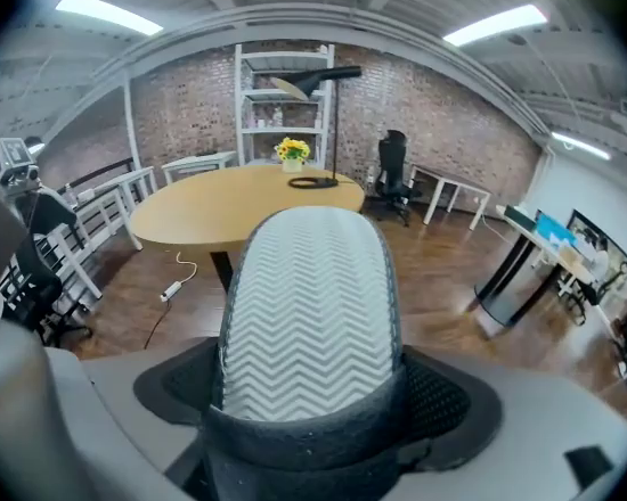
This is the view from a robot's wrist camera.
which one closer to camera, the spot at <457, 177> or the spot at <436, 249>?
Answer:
the spot at <436, 249>
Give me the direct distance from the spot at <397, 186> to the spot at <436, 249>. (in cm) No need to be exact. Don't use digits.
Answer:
ninety-five centimetres
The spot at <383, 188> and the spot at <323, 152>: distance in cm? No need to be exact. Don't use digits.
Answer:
ninety-three centimetres
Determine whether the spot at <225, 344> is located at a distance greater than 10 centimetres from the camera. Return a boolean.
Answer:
false
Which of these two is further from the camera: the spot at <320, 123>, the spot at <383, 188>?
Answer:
the spot at <383, 188>
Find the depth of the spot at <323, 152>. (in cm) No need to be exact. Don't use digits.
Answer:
one hundred ninety-eight centimetres
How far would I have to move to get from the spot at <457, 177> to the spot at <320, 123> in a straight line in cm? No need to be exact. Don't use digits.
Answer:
two hundred sixty-six centimetres
